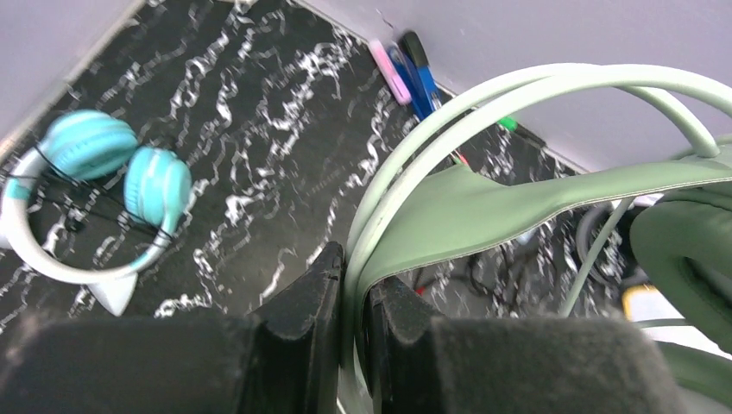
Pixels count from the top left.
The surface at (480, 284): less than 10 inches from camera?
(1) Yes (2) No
(2) No
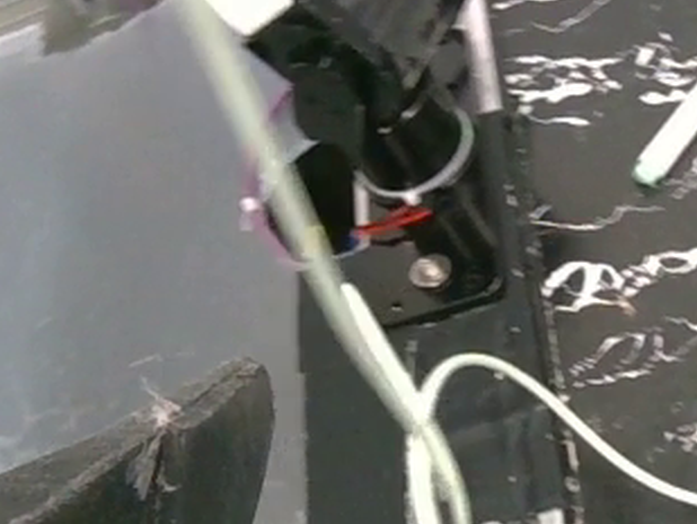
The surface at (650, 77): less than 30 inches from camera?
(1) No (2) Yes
(2) Yes
